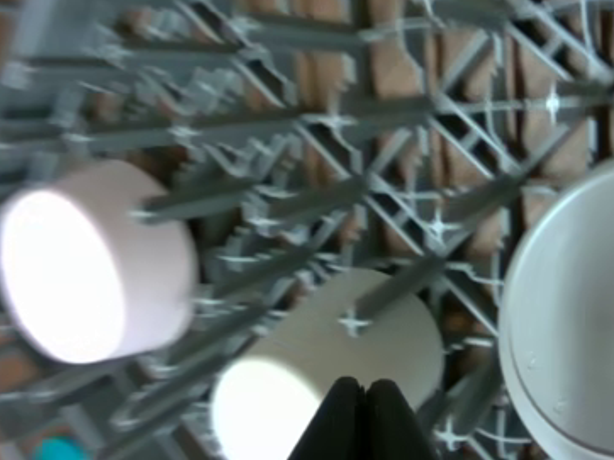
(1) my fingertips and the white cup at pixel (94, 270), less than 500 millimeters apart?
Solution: Yes.
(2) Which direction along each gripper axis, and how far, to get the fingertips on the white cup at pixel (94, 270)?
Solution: Left by 137 millimeters / down by 73 millimeters / forward by 166 millimeters.
